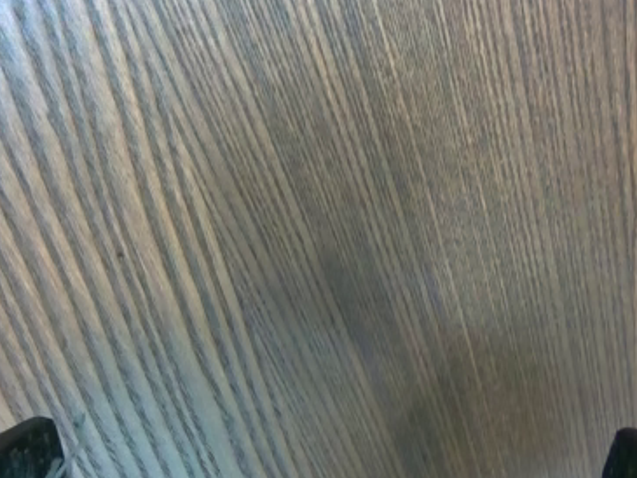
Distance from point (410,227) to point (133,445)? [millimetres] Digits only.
118
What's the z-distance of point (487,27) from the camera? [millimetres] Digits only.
144
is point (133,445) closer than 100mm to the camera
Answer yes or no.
No.
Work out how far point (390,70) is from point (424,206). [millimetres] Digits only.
39
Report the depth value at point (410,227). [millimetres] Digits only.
164
